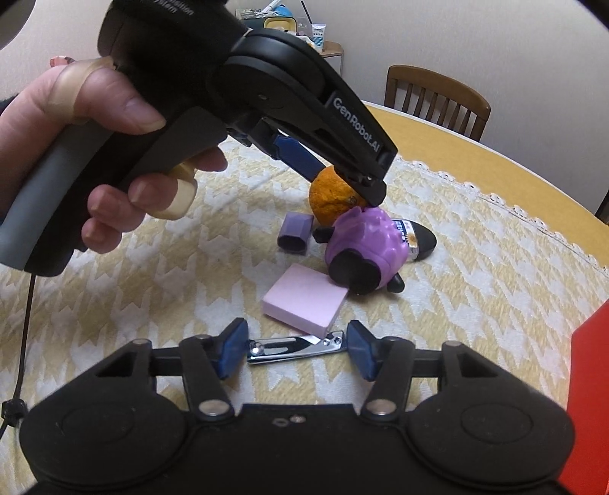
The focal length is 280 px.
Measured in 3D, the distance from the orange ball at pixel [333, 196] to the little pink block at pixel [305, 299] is 2.9 inches.
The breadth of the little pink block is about 1.7 inches.
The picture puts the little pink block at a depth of 6.6 inches.
